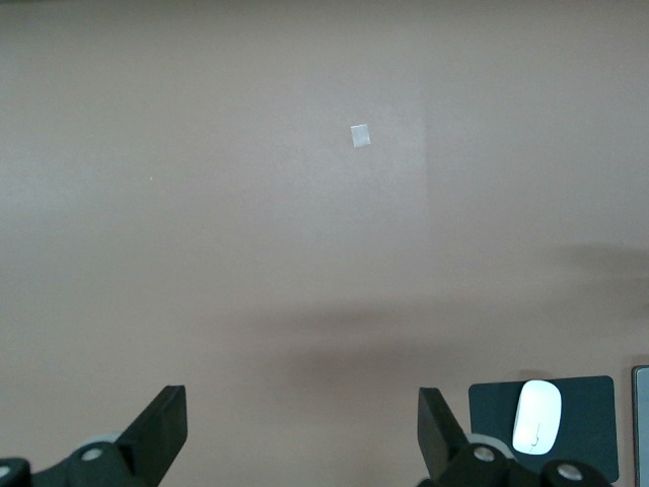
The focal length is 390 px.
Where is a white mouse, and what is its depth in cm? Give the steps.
Position in the image: (537, 421)
Edges: (532, 453), (544, 380)
Size in pixels = sqrt((544 - 532)^2 + (453 - 380)^2) = 74 px
True size ≈ 10.8 cm
Depth = focal length * true size / size in pixels = 390 * 10.8 / 74 = 56.9 cm
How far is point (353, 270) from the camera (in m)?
0.581
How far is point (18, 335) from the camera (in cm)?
63.4
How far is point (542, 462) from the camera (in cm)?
57.6
